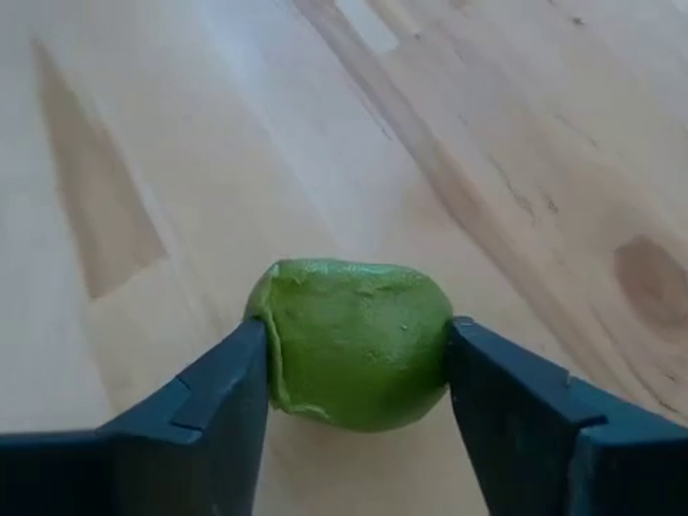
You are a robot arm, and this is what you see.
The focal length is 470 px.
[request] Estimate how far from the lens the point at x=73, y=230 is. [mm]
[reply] 151 millimetres or so.
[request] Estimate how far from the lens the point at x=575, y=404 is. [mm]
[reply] 67 millimetres or so.
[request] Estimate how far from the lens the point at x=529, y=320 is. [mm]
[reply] 126 millimetres or so.
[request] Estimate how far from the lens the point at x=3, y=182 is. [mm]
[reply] 159 millimetres or so.
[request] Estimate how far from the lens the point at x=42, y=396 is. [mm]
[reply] 140 millimetres or so.
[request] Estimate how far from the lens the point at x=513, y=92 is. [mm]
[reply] 140 millimetres or so.
